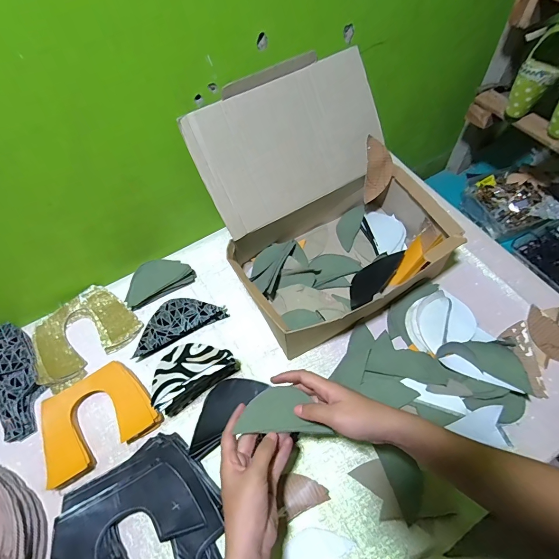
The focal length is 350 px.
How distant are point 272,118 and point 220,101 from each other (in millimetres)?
84

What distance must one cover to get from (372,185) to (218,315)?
1.159ft

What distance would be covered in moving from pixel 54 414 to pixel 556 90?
1.005 meters

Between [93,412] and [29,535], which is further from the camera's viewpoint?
[93,412]

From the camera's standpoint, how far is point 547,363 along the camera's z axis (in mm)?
529

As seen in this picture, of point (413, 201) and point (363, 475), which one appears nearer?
point (363, 475)

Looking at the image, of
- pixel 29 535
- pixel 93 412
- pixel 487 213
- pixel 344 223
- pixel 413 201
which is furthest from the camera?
pixel 487 213

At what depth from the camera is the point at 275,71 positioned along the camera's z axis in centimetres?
51.5

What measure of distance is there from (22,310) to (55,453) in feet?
0.844

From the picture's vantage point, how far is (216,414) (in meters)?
0.507

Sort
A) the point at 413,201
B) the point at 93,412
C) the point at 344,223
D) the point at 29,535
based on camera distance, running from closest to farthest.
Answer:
the point at 29,535 < the point at 93,412 < the point at 413,201 < the point at 344,223

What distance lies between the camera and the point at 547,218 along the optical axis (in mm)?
732

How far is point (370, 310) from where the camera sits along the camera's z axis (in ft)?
1.902

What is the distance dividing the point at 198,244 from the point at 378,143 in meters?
0.374

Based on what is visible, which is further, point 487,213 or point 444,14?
point 487,213

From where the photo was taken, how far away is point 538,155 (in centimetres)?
90.2

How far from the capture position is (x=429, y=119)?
813mm

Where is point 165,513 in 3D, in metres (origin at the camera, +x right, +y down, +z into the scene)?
(-0.144, 0.295, 0.444)

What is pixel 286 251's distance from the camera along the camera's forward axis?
2.045ft

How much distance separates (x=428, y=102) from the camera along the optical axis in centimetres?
77.9

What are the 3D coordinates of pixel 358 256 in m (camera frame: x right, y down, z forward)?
(0.145, -0.041, 0.645)

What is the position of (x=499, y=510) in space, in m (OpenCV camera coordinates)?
(0.208, 0.218, 0.332)

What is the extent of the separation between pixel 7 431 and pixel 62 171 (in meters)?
0.381
